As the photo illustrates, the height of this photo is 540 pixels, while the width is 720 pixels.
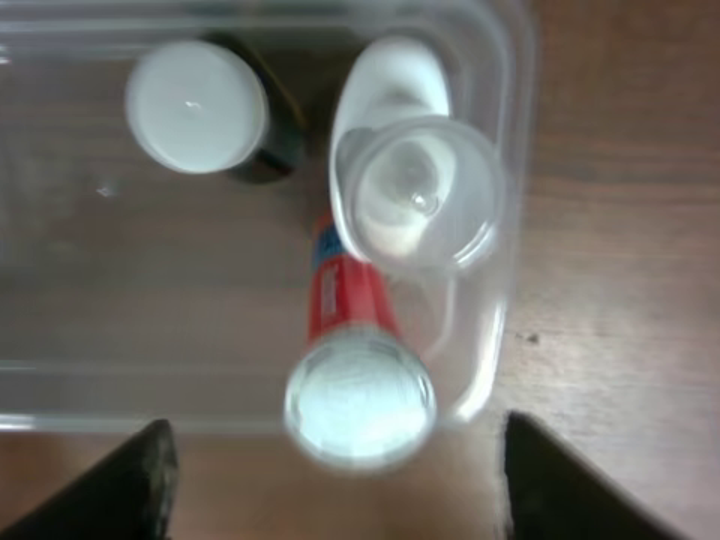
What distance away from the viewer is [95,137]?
8.69 inches

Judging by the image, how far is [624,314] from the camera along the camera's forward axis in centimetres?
26.4

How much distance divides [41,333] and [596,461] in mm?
327

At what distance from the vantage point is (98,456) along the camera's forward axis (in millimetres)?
285

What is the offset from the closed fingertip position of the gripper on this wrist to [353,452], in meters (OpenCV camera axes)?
(0.006, 0.007, 0.017)

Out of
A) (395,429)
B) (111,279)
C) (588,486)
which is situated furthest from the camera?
(111,279)

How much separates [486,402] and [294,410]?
196 mm

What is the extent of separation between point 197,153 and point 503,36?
0.528ft

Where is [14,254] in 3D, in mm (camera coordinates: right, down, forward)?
(-181, -8, 239)

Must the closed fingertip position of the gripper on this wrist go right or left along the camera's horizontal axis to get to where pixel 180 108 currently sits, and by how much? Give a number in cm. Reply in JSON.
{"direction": "left", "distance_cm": 3.3}

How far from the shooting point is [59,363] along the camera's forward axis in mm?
262

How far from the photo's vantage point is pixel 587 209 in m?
0.243

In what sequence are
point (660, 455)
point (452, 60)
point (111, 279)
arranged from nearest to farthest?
point (452, 60)
point (111, 279)
point (660, 455)

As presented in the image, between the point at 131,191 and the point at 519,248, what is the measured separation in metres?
0.194

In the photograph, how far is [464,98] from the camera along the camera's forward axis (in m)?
0.223

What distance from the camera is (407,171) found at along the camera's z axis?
0.311ft

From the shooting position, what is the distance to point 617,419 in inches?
11.31

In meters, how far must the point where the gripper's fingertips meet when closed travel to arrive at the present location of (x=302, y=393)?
0.016

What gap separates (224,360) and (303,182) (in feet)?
0.358

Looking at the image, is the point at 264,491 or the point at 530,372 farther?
the point at 264,491

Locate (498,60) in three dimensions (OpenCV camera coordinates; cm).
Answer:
(6.0, -9.2, 21.8)

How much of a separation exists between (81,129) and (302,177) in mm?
107

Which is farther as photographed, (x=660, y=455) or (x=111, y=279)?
(x=660, y=455)

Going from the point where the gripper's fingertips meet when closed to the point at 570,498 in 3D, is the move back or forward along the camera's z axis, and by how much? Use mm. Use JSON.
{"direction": "back", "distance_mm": 24}

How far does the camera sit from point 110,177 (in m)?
0.227

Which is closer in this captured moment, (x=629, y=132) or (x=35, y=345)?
(x=629, y=132)

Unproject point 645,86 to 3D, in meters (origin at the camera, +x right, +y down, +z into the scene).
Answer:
(0.126, -0.082, 0.225)
